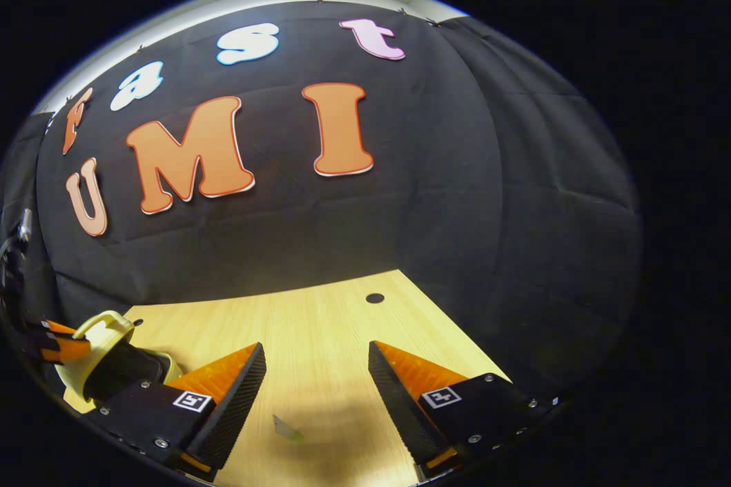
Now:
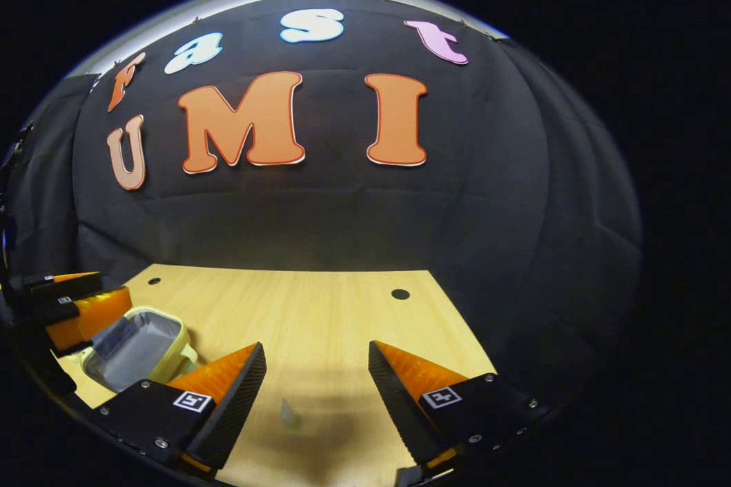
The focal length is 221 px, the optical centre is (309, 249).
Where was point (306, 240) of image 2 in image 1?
[272, 261]
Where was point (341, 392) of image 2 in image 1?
[333, 400]
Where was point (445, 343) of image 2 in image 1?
[429, 338]
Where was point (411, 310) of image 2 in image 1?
[388, 312]
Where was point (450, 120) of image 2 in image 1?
[392, 119]
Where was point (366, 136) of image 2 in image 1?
[310, 151]
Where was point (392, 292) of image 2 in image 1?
[367, 298]
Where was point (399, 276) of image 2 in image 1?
[371, 281]
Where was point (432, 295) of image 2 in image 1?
[407, 294]
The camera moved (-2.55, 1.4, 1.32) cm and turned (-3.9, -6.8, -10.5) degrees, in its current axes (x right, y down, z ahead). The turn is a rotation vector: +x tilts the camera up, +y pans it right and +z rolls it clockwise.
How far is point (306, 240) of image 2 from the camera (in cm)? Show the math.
In image 1: (272, 261)
Lens distortion: small
With the camera's turn undone = (272, 261) rotated by (3.9, 6.8, 10.5) degrees = (298, 241)
Parallax in x = 298 - 306 = -8 px, too small to triangulate
Depth ≈ 65.9 cm
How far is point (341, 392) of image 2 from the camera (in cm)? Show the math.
In image 1: (333, 400)
Lens distortion: too large to triangulate
Depth ≈ 30.4 cm
